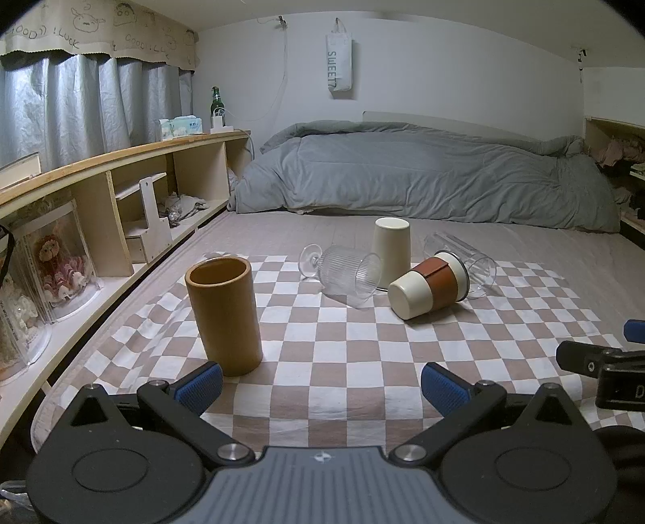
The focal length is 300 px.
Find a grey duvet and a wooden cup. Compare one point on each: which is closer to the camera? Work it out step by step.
Grey duvet: pixel (423, 177), depth: about 102.7 cm
Wooden cup: pixel (224, 316), depth: about 28.0 cm
Compare the depths: 28.0 < 102.7
Closer: wooden cup
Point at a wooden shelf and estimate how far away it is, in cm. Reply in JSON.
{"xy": [100, 193], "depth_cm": 47.1}
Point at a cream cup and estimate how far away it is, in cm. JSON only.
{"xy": [392, 244], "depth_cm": 44.3}
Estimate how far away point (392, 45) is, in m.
1.027
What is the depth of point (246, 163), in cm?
136.8
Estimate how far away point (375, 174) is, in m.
1.030
